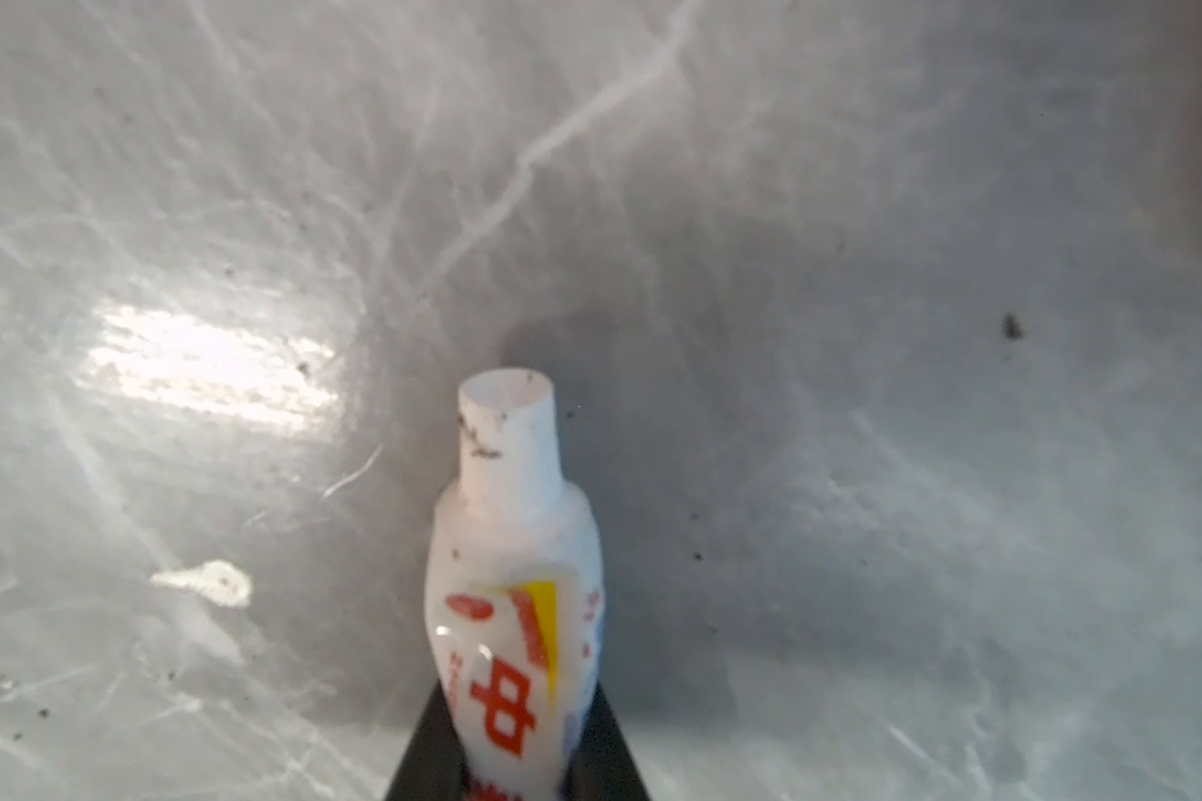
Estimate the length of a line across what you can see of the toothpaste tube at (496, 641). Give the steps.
Real size ≈ 2.1 cm
Edges: (431, 641), (601, 641)
Size in pixels = 601 − 431 = 170 px
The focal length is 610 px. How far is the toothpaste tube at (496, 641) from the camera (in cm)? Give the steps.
Distance = focal length × real size ÷ size in pixels = 610 × 2.1 ÷ 170 = 7.5 cm
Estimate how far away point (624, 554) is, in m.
0.09
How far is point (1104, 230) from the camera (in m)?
0.07
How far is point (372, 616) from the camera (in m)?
0.09
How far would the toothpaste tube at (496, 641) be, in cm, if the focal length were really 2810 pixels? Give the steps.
Distance = focal length × real size ÷ size in pixels = 2810 × 2.1 ÷ 170 = 34.7 cm
